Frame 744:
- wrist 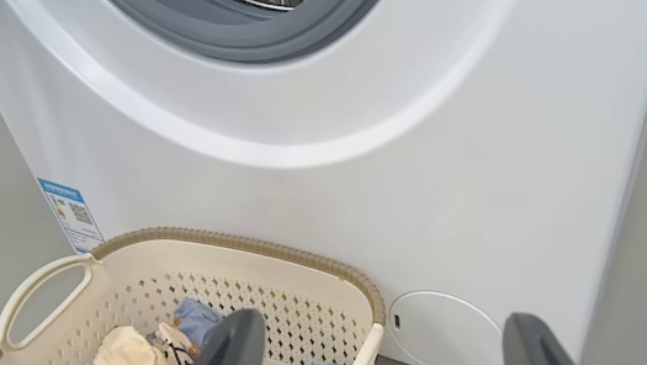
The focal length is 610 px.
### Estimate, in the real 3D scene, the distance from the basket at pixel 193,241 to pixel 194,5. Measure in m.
It comes to 0.199m.

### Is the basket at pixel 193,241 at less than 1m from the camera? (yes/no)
Yes

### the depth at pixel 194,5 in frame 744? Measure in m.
Maybe 0.468m.

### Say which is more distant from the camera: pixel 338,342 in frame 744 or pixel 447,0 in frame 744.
Pixel 338,342 in frame 744 is further.

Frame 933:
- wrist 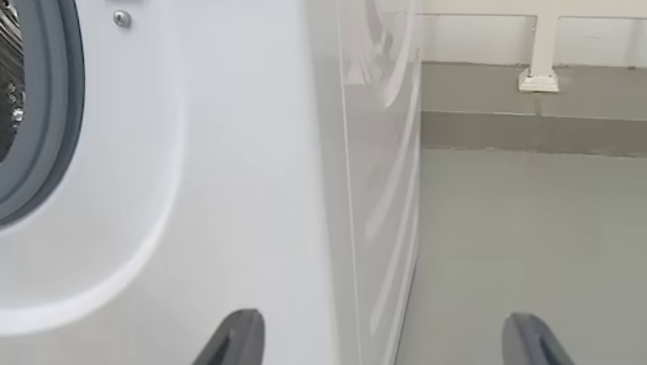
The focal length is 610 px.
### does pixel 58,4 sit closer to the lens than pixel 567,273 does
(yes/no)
Yes

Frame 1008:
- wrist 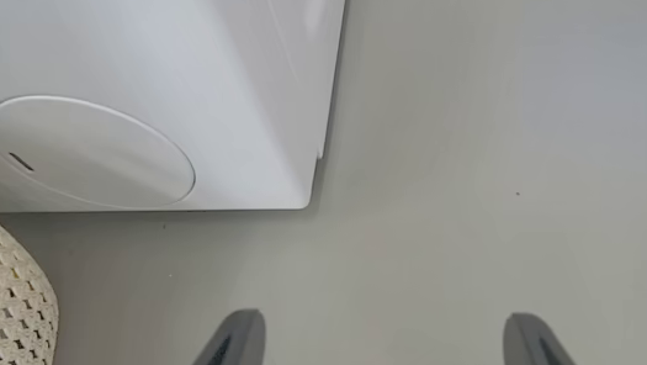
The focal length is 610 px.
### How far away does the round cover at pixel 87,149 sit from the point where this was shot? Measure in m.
Looks like 0.320m.

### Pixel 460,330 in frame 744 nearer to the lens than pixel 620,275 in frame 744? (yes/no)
Yes

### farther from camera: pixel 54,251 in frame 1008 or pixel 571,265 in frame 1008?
Pixel 54,251 in frame 1008 is further.

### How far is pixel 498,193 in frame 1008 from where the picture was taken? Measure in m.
Maybe 0.355m.

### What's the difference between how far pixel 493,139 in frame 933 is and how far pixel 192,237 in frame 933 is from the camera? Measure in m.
Looks like 0.707m.

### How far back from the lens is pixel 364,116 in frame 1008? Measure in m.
It's roughly 0.407m from the lens.

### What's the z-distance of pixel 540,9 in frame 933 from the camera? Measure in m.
Its depth is about 1.008m.

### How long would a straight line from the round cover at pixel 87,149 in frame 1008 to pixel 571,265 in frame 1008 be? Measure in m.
Around 0.259m.

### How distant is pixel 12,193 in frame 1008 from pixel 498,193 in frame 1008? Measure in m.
Close to 0.286m.

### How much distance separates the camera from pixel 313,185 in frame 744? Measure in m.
Its depth is about 0.460m.

